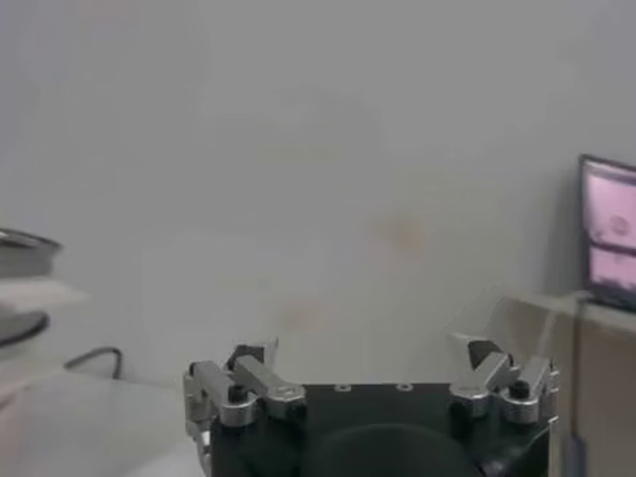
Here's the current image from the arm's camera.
How far back from the lens is point (398, 171) in inches? Roughly is fine. Tell me briefly.
Relative to the camera, point (398, 171) sits at a depth of 28 inches.

Is distance camera to point (312, 280) smaller than 52 inches? Answer yes or no.
Yes

Not the pixel distance, the real one: how far is point (139, 52) from point (398, 171) in inches? Roughly is fine. Tell me briefly.
A string stretched from point (139, 52) to point (398, 171) would measure 18 inches.

depth of point (523, 412)
Measure in inches. Roughly is fine. Tell me briefly.
Seen from the camera, point (523, 412) lies at a depth of 6 inches.

What's the distance from my viewpoint to point (406, 93) in inches? Roughly is fine. Tell me briefly.
Point (406, 93) is at a depth of 28 inches.

